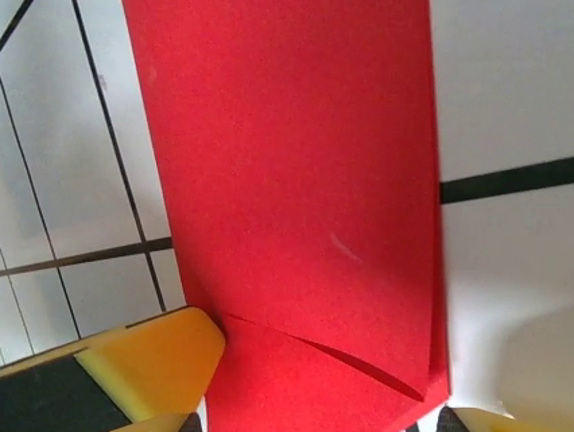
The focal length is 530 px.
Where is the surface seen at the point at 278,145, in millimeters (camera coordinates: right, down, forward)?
(-2, -16, 121)

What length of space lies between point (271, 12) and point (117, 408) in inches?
3.84

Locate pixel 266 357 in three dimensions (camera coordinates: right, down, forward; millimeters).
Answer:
(-6, 38, 142)

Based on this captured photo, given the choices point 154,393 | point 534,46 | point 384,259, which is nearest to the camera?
point 534,46

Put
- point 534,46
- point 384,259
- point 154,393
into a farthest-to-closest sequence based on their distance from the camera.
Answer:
point 154,393, point 384,259, point 534,46

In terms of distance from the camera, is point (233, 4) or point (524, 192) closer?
point (524, 192)

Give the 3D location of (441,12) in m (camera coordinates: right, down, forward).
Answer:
(0.025, -0.033, 0.086)

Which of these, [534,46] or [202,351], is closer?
[534,46]

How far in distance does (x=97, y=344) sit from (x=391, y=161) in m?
0.084

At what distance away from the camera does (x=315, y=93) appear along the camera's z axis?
0.358 ft

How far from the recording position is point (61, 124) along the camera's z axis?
0.702ft

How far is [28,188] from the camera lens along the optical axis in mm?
264

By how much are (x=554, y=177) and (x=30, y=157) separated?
0.236m

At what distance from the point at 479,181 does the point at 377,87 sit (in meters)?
0.026

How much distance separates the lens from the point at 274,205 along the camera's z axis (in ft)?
0.416

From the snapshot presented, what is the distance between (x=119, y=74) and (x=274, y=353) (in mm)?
98

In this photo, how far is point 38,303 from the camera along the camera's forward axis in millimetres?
303

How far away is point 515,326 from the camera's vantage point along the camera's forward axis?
88 mm

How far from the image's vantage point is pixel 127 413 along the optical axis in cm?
12.8

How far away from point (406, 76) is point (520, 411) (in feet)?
0.204

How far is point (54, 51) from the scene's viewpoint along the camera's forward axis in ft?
0.664

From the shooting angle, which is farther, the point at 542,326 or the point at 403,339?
the point at 403,339

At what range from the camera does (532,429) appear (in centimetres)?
7.6
